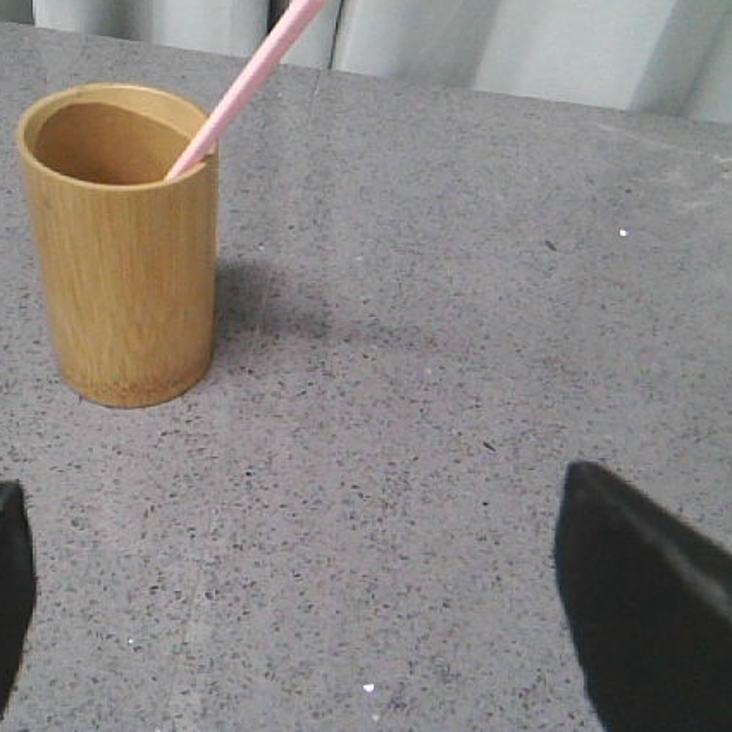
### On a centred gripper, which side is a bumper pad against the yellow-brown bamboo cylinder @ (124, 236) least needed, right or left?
Right.

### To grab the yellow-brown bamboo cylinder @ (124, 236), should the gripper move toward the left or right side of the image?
Left.

